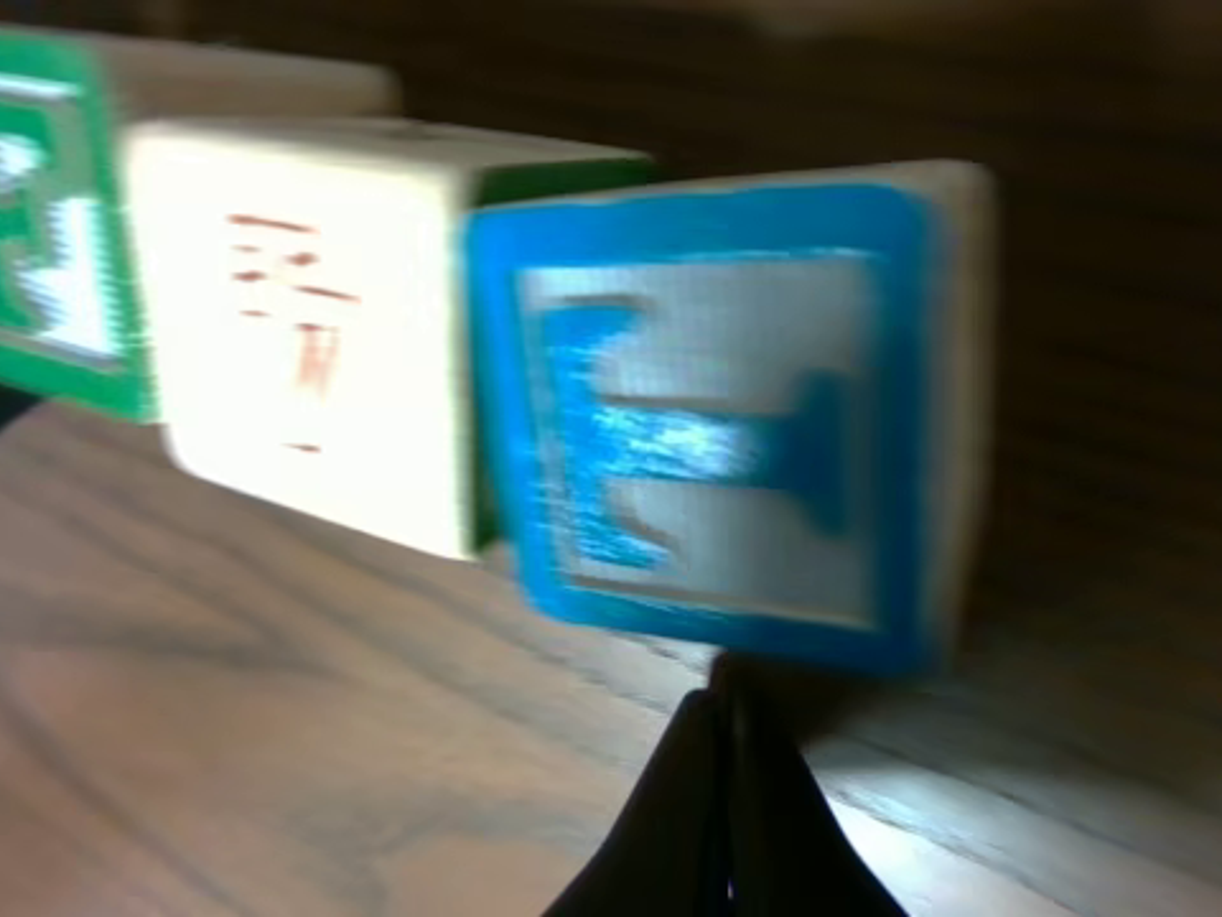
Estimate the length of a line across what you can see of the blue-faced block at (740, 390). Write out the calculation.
Actual size ≈ 2.9 cm
Endpoints: (725, 182), (759, 652)
Size in pixels = √((759 - 725)² + (652 - 182)²) = 471 px
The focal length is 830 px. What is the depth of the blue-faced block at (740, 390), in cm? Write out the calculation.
Distance = focal length · actual size / size in pixels = 830 · 2.9 / 471 = 5.1 cm
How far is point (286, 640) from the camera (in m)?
0.123
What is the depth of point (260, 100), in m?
0.069
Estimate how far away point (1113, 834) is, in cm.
8.2
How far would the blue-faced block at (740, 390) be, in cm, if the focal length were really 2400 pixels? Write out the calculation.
Distance = focal length · actual size / size in pixels = 2400 · 2.9 / 471 = 14.8 cm
